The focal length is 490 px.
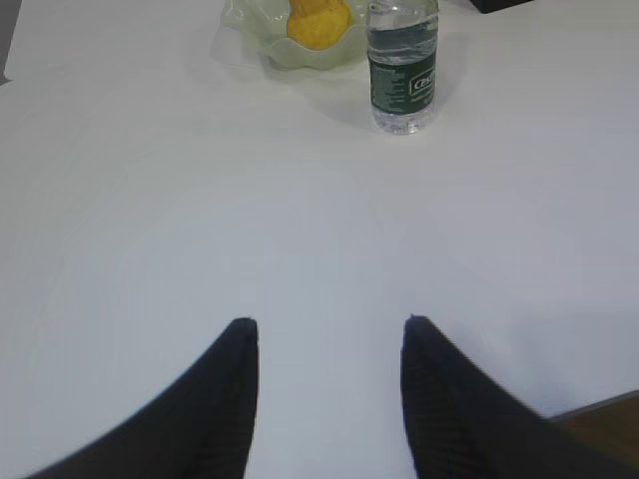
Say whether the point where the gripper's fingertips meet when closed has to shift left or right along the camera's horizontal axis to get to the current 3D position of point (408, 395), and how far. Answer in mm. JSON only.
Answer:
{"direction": "right", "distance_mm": 18}

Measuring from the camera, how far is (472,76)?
0.52 meters

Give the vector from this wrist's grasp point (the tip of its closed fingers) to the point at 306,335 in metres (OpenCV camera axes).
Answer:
(-0.013, 0.052, 0.244)

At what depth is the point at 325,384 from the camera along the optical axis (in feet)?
1.12

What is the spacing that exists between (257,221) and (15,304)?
21.7cm

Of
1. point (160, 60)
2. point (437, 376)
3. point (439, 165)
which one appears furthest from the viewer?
point (160, 60)

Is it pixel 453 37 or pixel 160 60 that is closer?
pixel 453 37

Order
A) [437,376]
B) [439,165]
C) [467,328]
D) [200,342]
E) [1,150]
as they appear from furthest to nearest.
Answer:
[1,150] → [439,165] → [200,342] → [467,328] → [437,376]

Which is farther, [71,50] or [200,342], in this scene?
[71,50]

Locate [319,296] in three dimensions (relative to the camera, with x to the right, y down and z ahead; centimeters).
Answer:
(-0.1, 5.7, 38.3)

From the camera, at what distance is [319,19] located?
1.736 ft

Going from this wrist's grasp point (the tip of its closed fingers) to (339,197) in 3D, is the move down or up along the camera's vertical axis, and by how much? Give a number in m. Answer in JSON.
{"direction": "up", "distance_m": 0.056}

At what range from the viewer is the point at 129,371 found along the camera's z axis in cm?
37.1

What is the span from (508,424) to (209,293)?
34.8 centimetres

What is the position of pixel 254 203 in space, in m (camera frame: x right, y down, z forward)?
(-0.061, -0.019, 0.454)

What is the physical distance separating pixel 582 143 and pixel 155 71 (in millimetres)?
483

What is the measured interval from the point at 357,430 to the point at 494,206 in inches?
8.33

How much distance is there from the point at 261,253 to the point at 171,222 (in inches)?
3.91

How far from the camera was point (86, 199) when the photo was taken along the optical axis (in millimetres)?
491

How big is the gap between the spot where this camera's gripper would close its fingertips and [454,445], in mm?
44

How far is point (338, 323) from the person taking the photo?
367 mm

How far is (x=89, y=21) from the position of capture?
0.71 meters

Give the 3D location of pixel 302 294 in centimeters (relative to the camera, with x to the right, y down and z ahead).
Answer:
(-1.4, 5.6, 38.6)

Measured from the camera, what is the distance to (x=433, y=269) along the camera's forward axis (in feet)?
1.25

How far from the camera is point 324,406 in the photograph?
1.089 ft

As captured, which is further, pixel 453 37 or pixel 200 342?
pixel 453 37

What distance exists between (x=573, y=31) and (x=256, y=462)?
526mm
